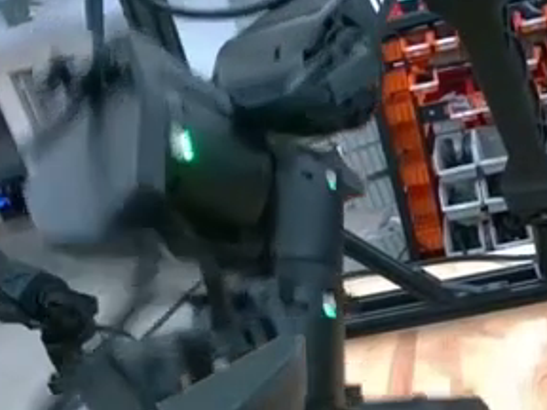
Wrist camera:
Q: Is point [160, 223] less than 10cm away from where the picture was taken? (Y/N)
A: N
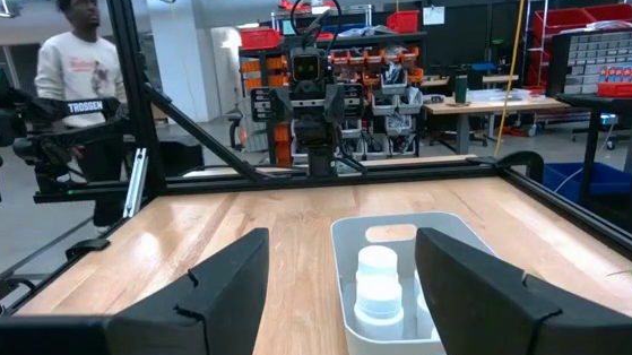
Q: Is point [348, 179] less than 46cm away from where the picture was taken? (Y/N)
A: N
